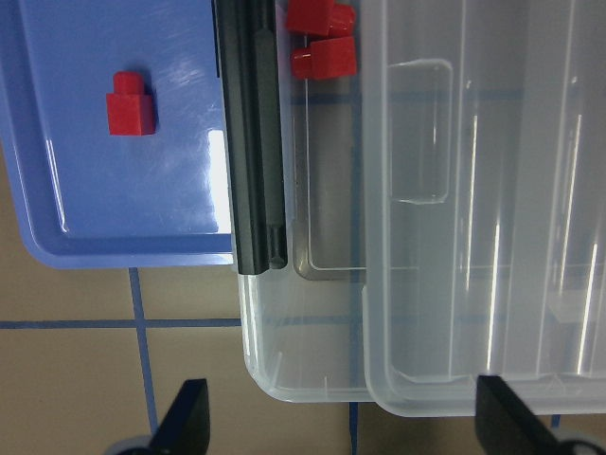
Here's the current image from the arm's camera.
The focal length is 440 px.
From where the picture was taken, the point at x=199, y=245 is about 0.45 m away.
From where the picture was taken, the point at x=304, y=274 is about 0.47 m away.
From where the picture was taken, the point at x=168, y=83 is about 0.42 m away.
